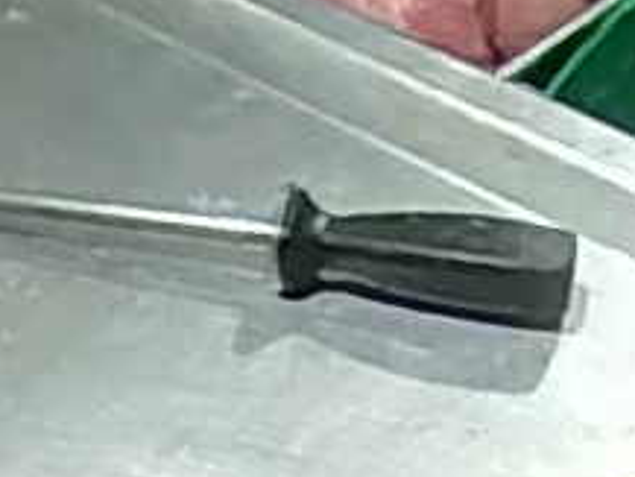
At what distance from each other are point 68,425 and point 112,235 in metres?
0.093

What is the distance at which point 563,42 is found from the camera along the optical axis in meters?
1.065

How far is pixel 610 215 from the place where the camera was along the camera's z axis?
74.0cm

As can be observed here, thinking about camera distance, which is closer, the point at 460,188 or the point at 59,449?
the point at 59,449

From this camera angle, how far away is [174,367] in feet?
2.288

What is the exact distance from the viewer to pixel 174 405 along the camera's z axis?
2.250 feet

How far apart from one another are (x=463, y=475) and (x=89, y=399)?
0.148m

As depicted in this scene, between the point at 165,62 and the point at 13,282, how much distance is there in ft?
0.476

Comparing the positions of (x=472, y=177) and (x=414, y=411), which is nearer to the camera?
(x=414, y=411)

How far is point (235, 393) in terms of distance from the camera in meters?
0.688

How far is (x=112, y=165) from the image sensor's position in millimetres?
791

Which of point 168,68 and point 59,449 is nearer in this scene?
point 59,449

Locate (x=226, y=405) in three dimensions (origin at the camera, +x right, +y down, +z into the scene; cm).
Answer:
(-3.5, 6.4, 68.4)

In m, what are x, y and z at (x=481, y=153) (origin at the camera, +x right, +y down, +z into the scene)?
(0.070, -0.036, 0.760)

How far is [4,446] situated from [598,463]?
225mm

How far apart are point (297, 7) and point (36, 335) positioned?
0.207m

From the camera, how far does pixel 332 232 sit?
2.346 ft

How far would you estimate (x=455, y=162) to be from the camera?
0.763 metres

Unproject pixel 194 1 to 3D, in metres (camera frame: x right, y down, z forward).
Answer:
(-0.056, -0.109, 0.830)

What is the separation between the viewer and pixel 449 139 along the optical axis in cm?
76.8

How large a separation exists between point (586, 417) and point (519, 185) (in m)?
0.117
